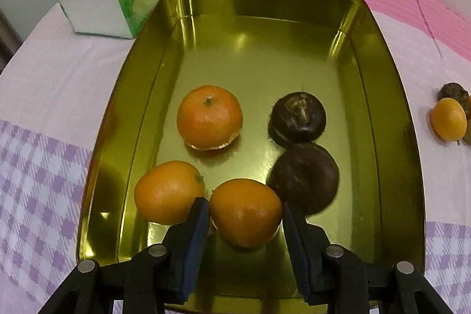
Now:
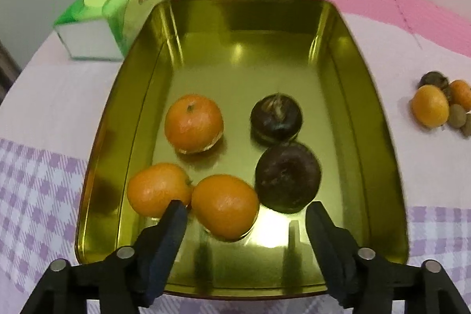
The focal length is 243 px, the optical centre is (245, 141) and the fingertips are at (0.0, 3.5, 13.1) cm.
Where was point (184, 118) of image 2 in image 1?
[200, 113]
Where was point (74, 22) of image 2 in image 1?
out of view
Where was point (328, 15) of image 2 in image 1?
[357, 10]
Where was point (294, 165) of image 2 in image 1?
[311, 169]
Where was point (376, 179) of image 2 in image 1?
[394, 190]
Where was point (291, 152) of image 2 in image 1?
[310, 155]
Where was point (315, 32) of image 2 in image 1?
[340, 27]
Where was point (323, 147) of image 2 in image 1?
[339, 151]
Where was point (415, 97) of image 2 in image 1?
[435, 108]
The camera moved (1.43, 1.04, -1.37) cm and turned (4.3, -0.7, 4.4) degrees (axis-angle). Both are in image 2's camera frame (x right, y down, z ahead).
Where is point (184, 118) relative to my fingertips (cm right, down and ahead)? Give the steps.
Match in image 1: (200, 113)
Lens distortion: small
Without the rotation = (200, 113) rotated by (-4.3, 0.7, -4.4) degrees = (202, 135)
Shift in x = 202 − 184 = 18 px
Pixels from centre = 202 − 245 = -43 px
Depth = (focal length × move right − pixels from centre × move ahead) / shift = (243 × 1.43 − (-43) × (-1.37)) / 18 = (347.49 − 58.91) / 18 = 288.58 / 18 = 16.0 cm
Right of the camera = (x − centre x) × depth / focal length = (184 − 245) × 16.0 / 243 = -4.0 cm
Down from the camera = (y − centre y) × depth / focal length = (118 − 141) × 16.0 / 243 = -1.5 cm
From the fingertips = (right, down, depth) − fingertips = (-4.0, -1.5, 16.0) − (0.0, 3.5, 13.1) = (-4.0, -5.0, 2.9) cm
Between the fingers? no
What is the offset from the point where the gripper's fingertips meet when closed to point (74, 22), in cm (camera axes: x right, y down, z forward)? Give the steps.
Match in image 1: out of view, so can't triangulate
Estimated depth ≈ 18.6 cm
Right of the camera ≈ -18.0 cm
Down from the camera ≈ -12.6 cm
From the fingertips = (right, down, depth) − fingertips = (-18.0, -12.6, 18.6) − (0.0, 3.5, 13.1) = (-18.0, -16.1, 5.5) cm
Between the fingers? no
